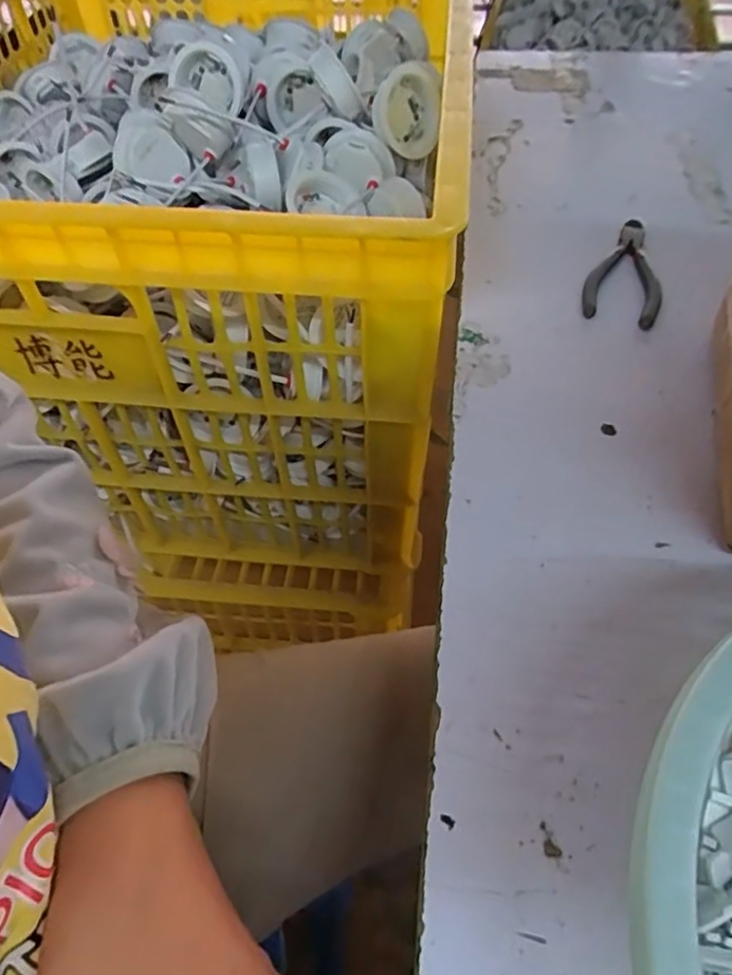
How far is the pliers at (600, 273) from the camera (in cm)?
45.5
